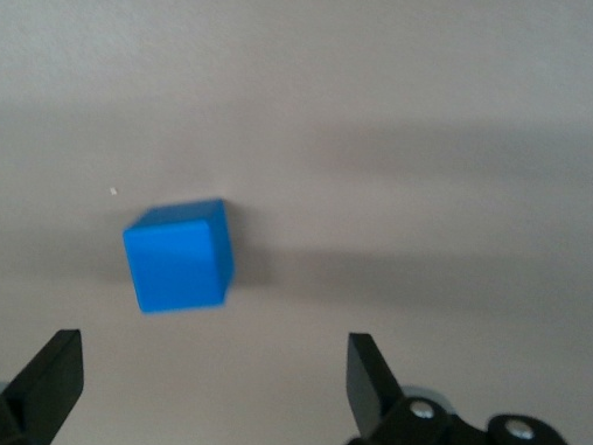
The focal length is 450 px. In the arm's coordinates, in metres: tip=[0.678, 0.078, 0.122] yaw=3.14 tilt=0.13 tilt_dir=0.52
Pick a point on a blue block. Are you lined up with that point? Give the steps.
Blue block: pixel (178, 244)
Going straight down, the gripper lands at: (252, 237)
Error right in the image ≈ -0.035 m
Error up in the image ≈ 0.011 m
Image right, in the arm's axes = (cos(yaw), sin(yaw)) = (cos(3.14), sin(3.14)) = (-1.000, 0.002)
Image up, in the arm's axes = (-sin(yaw), cos(yaw)) = (-0.002, -1.000)
Move = error right * image right + error up * image up = -0.035 * (-1.000, 0.002) + 0.011 * (-0.002, -1.000) = (0.035, -0.011) m
New position = tip + move = (0.678, 0.078) + (0.035, -0.011) = (0.713, 0.067) m
Length of the move = sqrt(0.035^2 + (-0.011)^2) = 0.037 m
Lined up (within 0.02 m)? 0.037 >= 0.02, so no
